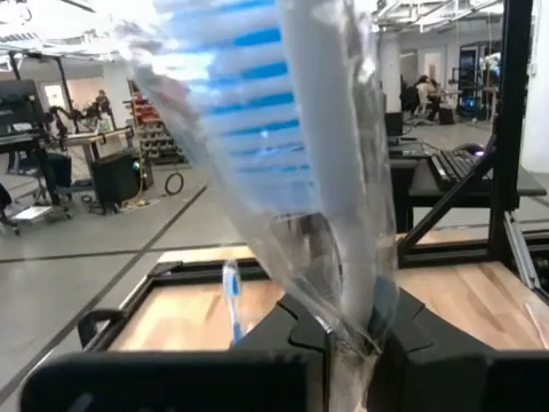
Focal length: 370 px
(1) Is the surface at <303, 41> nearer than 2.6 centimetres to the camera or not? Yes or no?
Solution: No.
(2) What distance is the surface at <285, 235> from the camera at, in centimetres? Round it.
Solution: 8 centimetres.
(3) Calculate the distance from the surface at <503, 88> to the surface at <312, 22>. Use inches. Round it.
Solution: 28 inches.
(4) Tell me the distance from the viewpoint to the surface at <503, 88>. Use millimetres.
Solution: 622 millimetres.
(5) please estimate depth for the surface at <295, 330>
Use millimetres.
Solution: 65 millimetres.
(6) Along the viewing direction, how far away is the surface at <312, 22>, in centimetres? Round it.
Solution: 6 centimetres.
